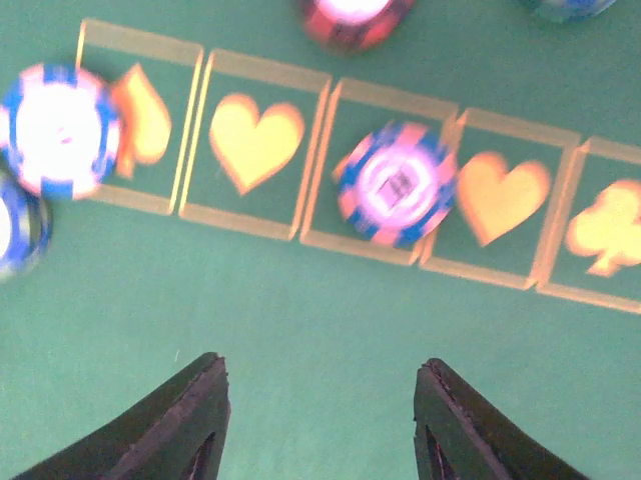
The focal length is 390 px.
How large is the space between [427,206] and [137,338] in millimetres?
119

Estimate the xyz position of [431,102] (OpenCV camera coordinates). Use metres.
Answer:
(0.039, -0.049, 0.139)

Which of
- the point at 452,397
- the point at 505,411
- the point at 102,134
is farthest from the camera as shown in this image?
the point at 505,411

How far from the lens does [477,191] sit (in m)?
0.143

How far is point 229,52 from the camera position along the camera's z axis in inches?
5.39

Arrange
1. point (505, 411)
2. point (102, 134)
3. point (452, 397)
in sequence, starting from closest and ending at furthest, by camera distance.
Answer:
point (452, 397), point (102, 134), point (505, 411)

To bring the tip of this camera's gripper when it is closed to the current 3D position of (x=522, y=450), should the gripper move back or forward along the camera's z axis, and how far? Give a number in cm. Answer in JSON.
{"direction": "back", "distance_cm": 4.0}

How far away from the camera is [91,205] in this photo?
143 mm

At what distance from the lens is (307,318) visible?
14.8cm

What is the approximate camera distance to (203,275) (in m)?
0.146

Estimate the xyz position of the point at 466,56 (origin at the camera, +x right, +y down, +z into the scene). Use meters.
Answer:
(0.051, -0.065, 0.137)

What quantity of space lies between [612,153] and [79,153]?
188mm

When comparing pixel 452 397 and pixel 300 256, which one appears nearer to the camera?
pixel 452 397

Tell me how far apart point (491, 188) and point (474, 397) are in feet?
0.303

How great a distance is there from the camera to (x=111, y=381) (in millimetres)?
151

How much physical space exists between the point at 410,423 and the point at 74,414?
0.433 ft

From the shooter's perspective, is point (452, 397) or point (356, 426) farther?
point (356, 426)

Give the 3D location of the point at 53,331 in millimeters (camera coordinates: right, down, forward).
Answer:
(-102, 35, 149)

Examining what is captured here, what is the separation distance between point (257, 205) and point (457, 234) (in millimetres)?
74

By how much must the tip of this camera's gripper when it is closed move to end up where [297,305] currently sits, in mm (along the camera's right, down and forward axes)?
(-10, -9, 52)

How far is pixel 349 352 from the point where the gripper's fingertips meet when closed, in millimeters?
56

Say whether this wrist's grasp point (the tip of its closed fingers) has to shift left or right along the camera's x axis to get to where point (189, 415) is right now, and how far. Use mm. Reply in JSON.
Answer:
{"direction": "left", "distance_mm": 24}

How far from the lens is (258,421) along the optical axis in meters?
0.153

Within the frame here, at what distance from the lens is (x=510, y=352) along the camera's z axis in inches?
5.91

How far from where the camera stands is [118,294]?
147 mm

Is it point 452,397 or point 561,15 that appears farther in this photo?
point 561,15

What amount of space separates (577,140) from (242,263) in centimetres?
13.0
